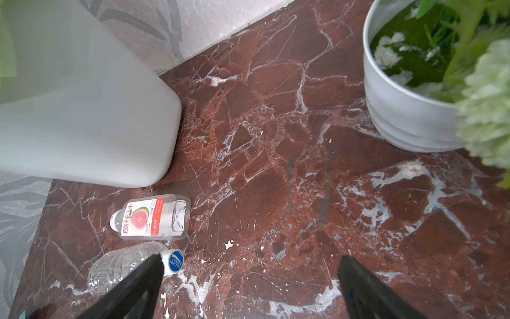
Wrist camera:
How far are the tips of the gripper jaws from the potted plant near (436,45)?
A: 12.3 inches
B: 20.1 inches
C: 7.5 inches
-> C
Give the two-axis move, ignoring depth, that centers the gripper on the flower pot near (415,121).
A: right by 4.7 inches, down by 2.1 inches
B: left by 4.7 inches, up by 2.1 inches
C: left by 4.7 inches, down by 2.1 inches
D: right by 4.7 inches, up by 2.1 inches
-> D
Along the approach vector, what's the offset from the TCP to the flower pot near (415,121)?
A: 4.0 inches
B: 2.4 inches
-> B
